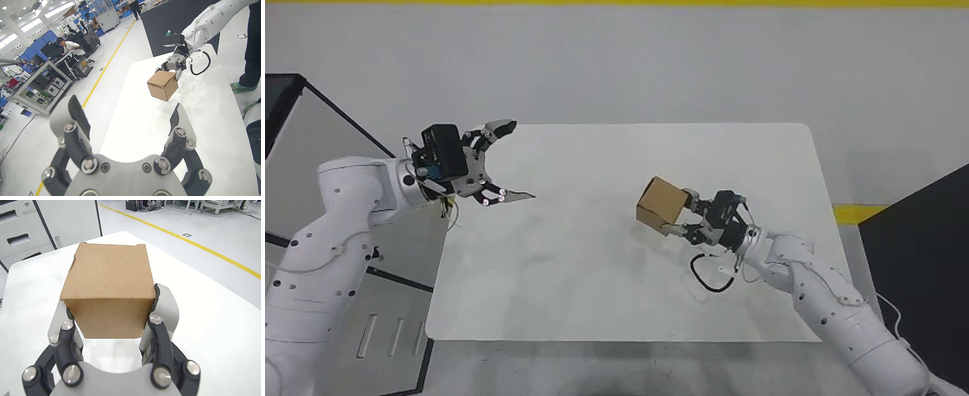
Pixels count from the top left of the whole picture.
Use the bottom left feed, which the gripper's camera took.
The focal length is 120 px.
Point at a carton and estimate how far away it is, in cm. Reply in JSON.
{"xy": [108, 291], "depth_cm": 9.8}
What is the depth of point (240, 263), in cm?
140.4
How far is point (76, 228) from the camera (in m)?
0.815
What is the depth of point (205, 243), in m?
1.777
